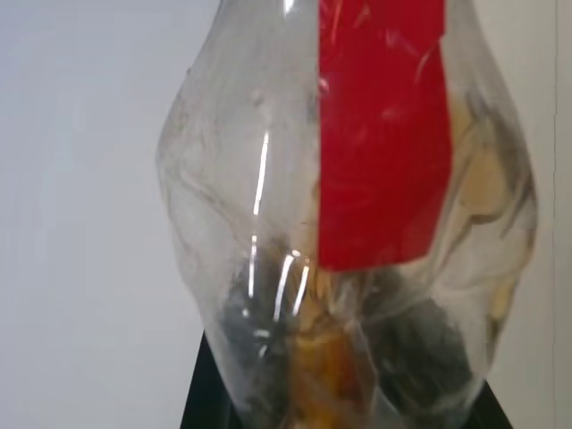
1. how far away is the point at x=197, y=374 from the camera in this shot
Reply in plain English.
Close to 2.6 inches.
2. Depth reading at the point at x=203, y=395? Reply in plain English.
Maybe 2.4 inches.
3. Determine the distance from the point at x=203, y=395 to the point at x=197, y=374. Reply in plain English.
About 0.2 inches apart.
